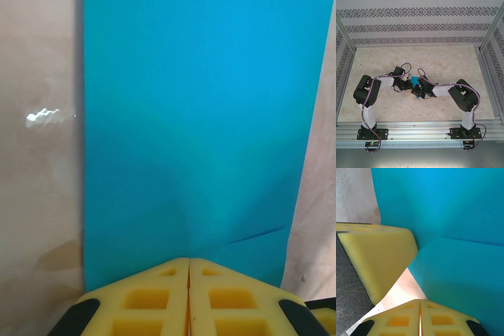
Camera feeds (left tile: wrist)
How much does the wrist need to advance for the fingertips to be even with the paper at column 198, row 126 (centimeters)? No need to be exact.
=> 1
